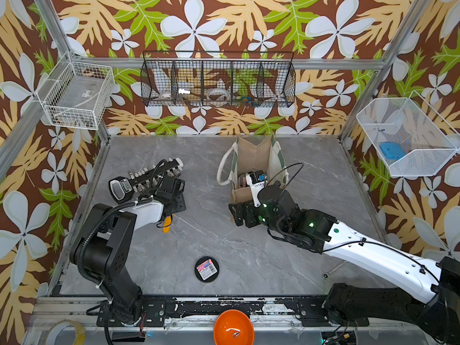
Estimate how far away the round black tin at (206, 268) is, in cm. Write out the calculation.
Edge pixels: (194, 268), (219, 268)
Actual size ≈ 8.2 cm
Apparent size = 219 - 194 = 25 px
Focal length ≈ 250 px
Distance from the camera = focal length × actual size / apparent size = 250 × 8.2 / 25 = 82.0 cm
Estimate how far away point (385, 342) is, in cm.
72.1
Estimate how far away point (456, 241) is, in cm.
67.1
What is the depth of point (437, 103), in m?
0.739
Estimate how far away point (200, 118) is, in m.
1.186
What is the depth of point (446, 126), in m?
0.697
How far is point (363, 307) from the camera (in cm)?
57.8
